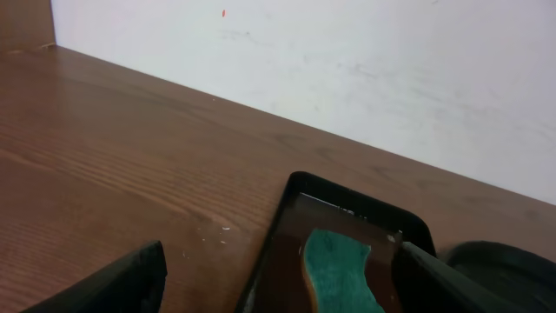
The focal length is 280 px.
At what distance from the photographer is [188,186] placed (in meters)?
0.349

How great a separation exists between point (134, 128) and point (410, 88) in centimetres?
48.8

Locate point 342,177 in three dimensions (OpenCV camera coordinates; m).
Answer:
(0.102, 0.034, 0.468)

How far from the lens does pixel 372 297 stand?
0.843 ft

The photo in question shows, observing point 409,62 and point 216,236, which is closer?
point 216,236

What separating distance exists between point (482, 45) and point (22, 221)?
0.677 metres

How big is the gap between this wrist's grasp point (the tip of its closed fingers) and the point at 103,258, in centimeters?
22.2

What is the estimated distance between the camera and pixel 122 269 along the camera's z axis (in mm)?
71

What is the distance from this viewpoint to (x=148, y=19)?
20.52 inches

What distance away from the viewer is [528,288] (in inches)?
14.02

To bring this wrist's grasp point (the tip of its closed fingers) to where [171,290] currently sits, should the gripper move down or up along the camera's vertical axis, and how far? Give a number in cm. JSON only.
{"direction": "down", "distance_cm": 8.0}

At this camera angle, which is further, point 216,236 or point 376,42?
point 376,42

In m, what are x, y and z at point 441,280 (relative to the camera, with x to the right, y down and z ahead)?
(0.040, 0.031, 0.070)

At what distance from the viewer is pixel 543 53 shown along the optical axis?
1.592ft

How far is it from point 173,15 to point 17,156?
0.341 meters

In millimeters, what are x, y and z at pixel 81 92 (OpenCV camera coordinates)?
(-329, -106, 459)

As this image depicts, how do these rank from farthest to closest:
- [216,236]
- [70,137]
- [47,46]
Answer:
[47,46] > [70,137] > [216,236]

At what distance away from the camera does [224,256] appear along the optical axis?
28.1 cm

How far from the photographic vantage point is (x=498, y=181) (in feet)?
2.062

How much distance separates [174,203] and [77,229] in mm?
92

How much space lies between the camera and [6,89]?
40.7 cm

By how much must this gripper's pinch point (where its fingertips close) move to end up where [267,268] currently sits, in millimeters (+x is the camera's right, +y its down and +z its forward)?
(-13, 74, 179)

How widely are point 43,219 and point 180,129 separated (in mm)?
226

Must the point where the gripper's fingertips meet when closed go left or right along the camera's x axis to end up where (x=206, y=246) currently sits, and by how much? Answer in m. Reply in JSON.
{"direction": "left", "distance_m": 0.075}

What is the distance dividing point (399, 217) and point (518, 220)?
0.339 m

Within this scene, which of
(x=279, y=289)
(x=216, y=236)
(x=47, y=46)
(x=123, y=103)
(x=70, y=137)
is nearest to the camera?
(x=279, y=289)

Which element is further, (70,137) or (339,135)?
(339,135)
